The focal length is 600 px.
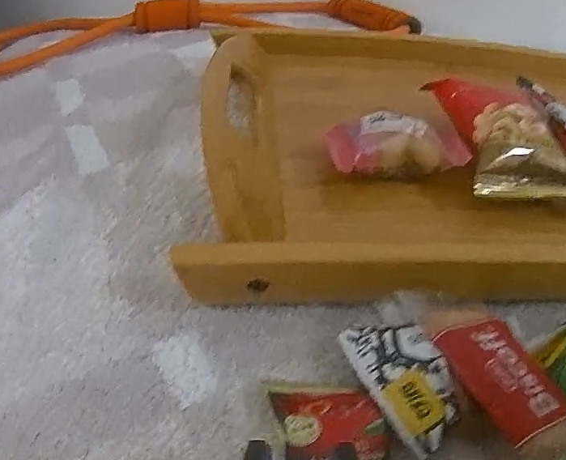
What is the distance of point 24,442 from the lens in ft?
0.626

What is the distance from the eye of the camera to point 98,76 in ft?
1.425

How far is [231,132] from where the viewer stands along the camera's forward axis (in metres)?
0.277

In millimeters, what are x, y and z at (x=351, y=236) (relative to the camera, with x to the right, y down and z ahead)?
(29, 2, 257)

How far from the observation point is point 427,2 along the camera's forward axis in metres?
0.570

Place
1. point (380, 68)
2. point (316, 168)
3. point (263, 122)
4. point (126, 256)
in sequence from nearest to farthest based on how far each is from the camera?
point (126, 256), point (316, 168), point (263, 122), point (380, 68)

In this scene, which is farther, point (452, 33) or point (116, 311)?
point (452, 33)

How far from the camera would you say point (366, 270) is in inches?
8.67

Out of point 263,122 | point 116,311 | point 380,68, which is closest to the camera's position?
point 116,311

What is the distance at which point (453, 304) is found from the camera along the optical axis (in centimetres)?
23.4

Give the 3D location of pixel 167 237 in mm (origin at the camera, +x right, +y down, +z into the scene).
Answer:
(-52, 3, 271)

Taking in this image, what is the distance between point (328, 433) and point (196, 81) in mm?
289

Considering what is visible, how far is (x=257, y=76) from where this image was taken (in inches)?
14.34

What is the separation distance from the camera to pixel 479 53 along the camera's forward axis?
42.3 centimetres

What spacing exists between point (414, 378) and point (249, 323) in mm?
70

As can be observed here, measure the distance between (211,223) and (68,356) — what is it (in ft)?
0.301

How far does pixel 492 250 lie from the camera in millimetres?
222

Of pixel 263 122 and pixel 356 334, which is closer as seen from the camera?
pixel 356 334

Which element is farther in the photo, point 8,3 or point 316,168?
point 8,3

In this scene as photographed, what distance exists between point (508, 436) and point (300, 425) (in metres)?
0.066

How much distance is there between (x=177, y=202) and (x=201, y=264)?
0.275ft

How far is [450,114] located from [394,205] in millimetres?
65

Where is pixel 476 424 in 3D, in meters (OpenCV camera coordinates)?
(0.065, 0.065, 0.189)
